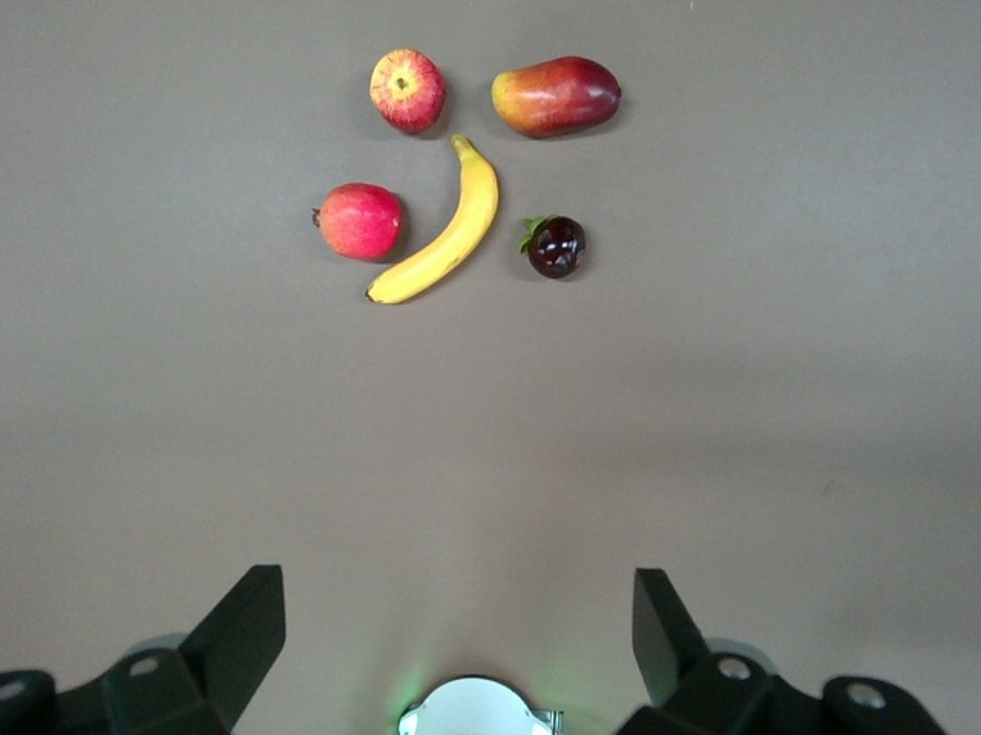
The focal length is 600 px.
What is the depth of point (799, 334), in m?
0.63
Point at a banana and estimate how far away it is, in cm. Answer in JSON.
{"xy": [410, 276], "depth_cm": 60.9}
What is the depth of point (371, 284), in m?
0.62
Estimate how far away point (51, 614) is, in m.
0.75
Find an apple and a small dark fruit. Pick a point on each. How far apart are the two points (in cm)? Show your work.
Apple: pixel (406, 91), depth ≈ 54.9 cm
Small dark fruit: pixel (554, 244), depth ≈ 57.9 cm
Gap in the image plane ≈ 19.5 cm
Depth gap = 57.9 - 54.9 = 3.0 cm
Total distance = sqrt(gap in the image plane^2 + depth gap^2) = sqrt(19.5^2 + 3.0^2) = 19.7 cm
